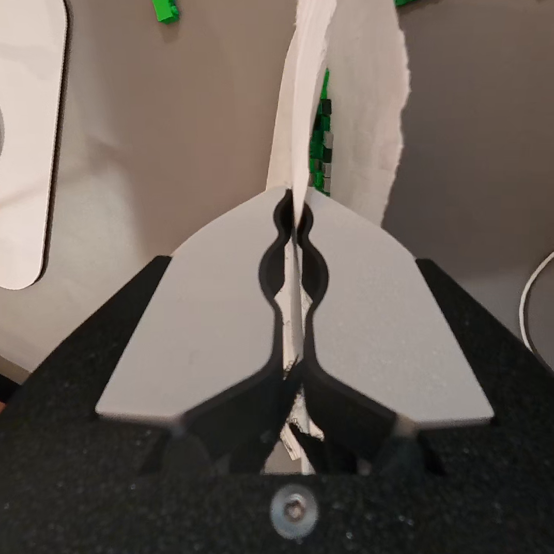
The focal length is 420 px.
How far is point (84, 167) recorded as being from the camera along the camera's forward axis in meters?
0.287

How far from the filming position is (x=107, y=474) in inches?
2.41

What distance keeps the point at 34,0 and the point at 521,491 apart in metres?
0.341

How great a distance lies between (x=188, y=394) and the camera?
70 millimetres

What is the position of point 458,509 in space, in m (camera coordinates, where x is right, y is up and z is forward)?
(0.022, -0.027, 0.054)

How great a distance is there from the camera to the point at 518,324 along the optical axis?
25.3 cm

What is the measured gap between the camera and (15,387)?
1.205ft

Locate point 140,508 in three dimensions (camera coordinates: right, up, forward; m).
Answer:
(-0.016, -0.027, 0.054)

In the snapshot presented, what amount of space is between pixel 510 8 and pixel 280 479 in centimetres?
25.0

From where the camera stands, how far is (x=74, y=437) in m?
0.065

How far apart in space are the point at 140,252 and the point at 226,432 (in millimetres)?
246

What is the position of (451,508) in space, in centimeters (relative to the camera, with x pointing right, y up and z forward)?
(2.1, -2.7, 5.4)

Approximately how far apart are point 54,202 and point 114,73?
10.4 cm

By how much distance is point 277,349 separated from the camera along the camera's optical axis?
77 millimetres

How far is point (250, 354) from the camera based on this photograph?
0.076 m

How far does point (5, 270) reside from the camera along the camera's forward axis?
32.7 cm
